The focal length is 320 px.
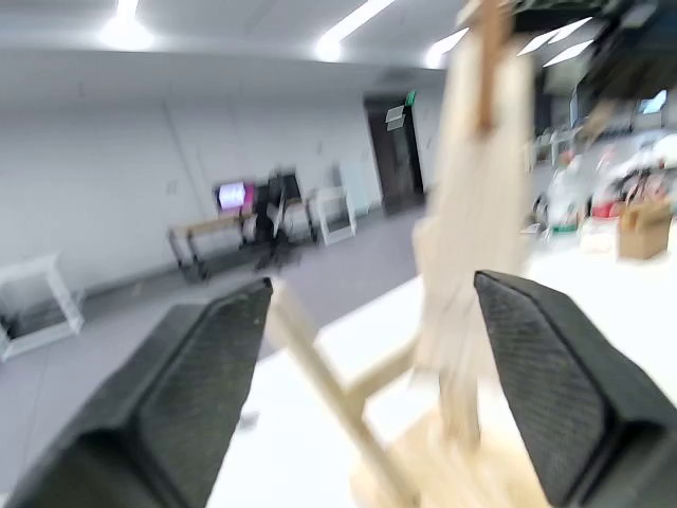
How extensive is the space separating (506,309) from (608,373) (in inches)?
1.13

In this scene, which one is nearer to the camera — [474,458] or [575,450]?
[575,450]

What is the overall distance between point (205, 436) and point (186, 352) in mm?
20

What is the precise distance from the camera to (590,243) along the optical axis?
0.799 metres

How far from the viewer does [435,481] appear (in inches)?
12.08

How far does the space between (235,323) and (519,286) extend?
69mm

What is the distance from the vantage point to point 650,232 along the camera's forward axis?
677 mm

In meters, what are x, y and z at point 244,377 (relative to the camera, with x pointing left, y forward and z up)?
(0.030, 0.086, -0.029)

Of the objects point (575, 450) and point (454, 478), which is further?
point (454, 478)

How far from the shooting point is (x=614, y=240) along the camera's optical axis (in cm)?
79.1

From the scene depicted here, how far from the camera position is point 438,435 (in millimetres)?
351

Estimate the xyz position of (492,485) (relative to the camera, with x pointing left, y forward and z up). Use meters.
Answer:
(-0.125, 0.293, -0.196)

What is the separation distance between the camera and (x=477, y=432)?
12.77 inches

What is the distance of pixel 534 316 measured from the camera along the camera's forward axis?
6.8cm

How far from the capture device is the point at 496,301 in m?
0.086

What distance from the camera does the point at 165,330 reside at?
6.6 cm

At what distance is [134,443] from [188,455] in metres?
0.014

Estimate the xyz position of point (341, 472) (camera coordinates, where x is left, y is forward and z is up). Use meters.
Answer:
(0.016, 0.359, -0.226)

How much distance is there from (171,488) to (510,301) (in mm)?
82

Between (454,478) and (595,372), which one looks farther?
(454,478)
